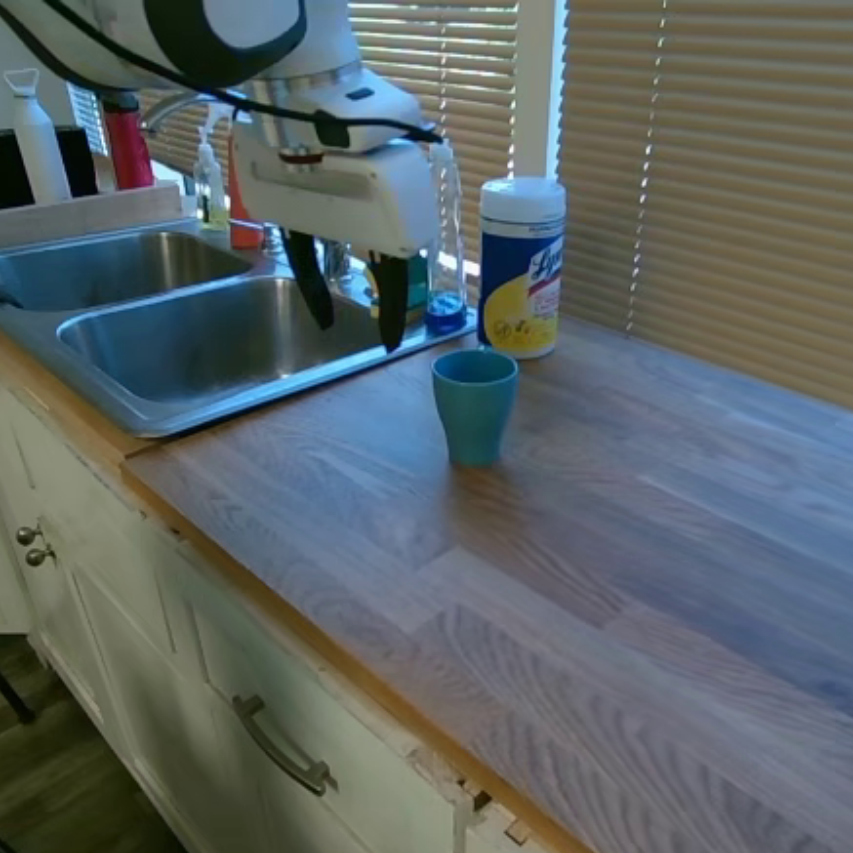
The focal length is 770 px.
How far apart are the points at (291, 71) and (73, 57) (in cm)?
13.7
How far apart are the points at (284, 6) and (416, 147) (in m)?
0.122
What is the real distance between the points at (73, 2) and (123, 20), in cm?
4.5
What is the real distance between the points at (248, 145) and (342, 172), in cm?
10.4
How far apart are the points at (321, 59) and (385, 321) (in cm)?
19.5
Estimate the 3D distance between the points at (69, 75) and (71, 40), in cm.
4.1
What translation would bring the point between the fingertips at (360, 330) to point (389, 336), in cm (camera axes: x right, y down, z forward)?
3.0, 1.2, -4.1
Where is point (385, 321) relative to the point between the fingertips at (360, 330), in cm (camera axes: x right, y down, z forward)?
2.7, 0.1, -5.0
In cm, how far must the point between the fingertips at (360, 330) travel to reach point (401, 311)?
6.0
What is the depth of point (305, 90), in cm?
52.5
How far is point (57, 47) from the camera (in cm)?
48.4
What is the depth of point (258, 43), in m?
0.455
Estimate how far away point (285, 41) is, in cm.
47.1
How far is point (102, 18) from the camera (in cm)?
44.5
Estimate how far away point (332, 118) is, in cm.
51.7
